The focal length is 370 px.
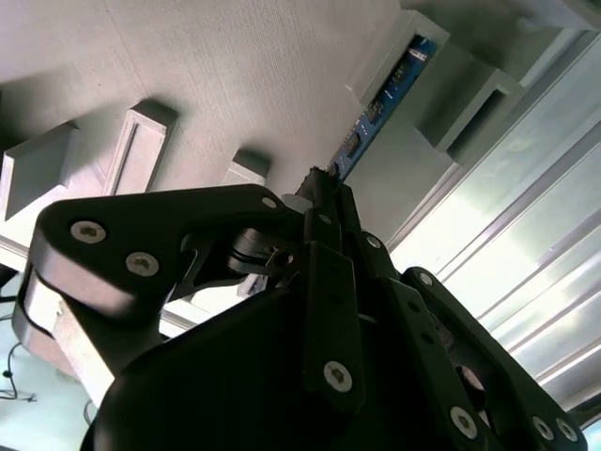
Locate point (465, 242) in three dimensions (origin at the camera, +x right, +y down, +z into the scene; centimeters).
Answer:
(9.0, 1.1, 20.2)

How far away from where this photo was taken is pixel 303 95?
159 millimetres

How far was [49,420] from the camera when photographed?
5.253 feet

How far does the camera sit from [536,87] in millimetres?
159

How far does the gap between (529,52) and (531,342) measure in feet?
0.598

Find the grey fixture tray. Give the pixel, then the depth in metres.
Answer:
[236, 66], 0.154 metres

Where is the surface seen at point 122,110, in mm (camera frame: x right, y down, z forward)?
(-79, -50, 165)

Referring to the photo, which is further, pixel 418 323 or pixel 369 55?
pixel 369 55

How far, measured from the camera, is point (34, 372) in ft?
4.787

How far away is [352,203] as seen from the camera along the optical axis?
15.2 cm

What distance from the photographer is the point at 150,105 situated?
6.37 inches

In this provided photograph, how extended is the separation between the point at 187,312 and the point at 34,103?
0.463 ft

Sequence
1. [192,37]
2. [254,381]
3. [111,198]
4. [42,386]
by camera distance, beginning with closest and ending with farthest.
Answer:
[254,381] < [111,198] < [192,37] < [42,386]

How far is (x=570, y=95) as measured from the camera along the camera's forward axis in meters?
0.160

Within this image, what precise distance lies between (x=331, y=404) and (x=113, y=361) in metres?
0.040

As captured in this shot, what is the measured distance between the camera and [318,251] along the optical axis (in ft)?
0.330

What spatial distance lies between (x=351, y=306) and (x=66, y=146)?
158 mm

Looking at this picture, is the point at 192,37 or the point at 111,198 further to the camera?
the point at 192,37
